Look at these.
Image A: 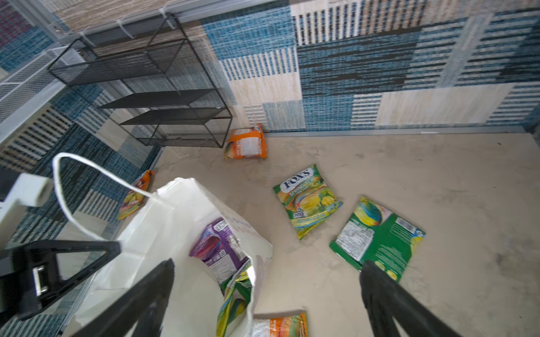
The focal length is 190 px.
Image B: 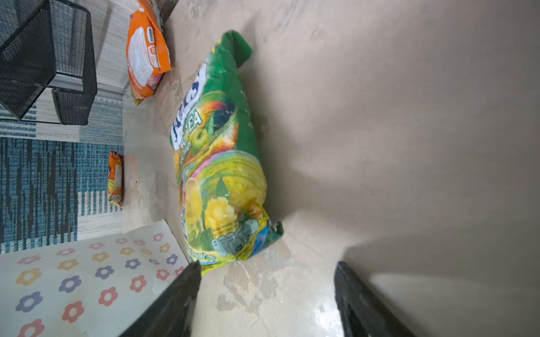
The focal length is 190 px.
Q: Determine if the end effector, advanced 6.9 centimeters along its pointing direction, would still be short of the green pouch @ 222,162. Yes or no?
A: no
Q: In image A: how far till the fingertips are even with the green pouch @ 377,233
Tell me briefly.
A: That'd be 24.1 centimeters.
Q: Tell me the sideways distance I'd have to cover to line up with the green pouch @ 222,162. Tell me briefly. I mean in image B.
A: Best guess: 2.5 centimeters left.
